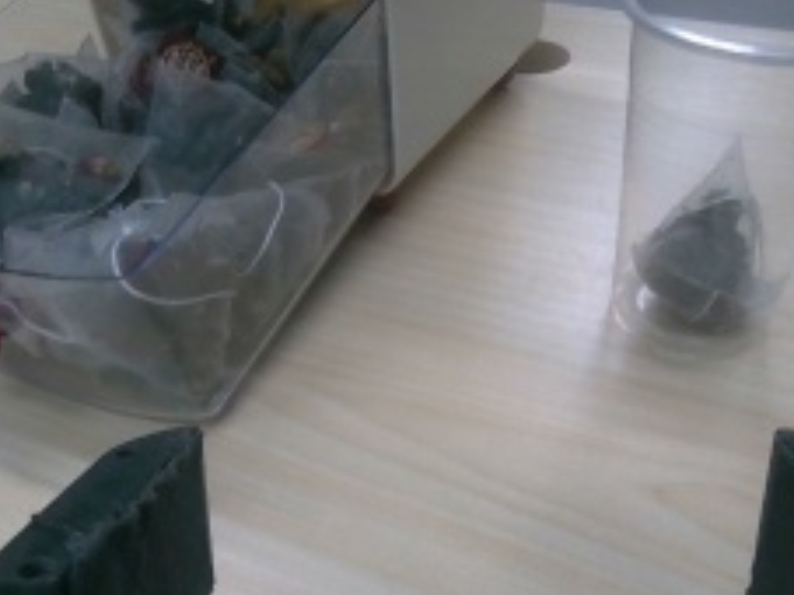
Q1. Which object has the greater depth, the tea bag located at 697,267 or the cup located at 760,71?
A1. The tea bag sits farther back.

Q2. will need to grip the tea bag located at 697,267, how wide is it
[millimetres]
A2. Maybe 39 mm.

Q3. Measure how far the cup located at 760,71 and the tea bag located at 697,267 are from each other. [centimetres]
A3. roughly 5.7 cm

